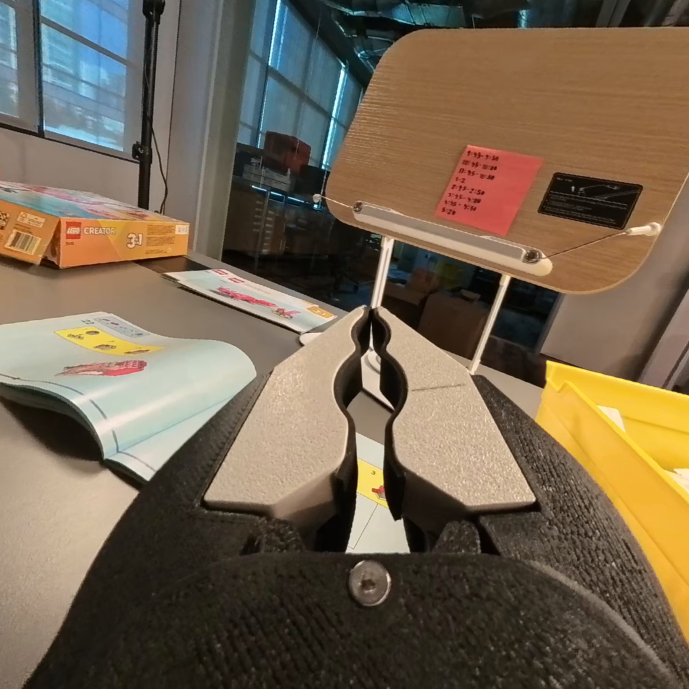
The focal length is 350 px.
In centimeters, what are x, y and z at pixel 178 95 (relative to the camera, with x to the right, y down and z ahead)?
(-142.1, -217.5, 316.3)

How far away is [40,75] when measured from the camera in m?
2.499

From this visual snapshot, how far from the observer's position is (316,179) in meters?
4.466

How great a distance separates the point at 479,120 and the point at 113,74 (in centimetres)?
368.7

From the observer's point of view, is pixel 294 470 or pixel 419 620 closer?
pixel 419 620

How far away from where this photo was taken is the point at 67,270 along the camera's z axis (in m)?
0.459

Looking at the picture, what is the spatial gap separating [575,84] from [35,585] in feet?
1.606

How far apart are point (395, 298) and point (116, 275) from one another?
2.658 meters

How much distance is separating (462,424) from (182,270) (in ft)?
1.965

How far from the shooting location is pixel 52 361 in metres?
0.272

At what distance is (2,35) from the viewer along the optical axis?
7.558 feet

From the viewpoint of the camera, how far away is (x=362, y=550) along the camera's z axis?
0.595 feet

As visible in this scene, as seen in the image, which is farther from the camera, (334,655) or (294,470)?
(294,470)

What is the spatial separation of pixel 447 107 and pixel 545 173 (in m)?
0.135

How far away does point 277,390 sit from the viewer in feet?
0.306

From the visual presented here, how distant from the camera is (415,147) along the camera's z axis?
376 mm

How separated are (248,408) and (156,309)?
375 millimetres

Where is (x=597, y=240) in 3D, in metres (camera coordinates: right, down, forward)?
(0.216, -0.088, 0.277)

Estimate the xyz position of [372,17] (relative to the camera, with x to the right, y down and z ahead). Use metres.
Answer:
(0.316, -3.315, 3.482)

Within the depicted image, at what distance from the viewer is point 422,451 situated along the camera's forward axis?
0.241ft
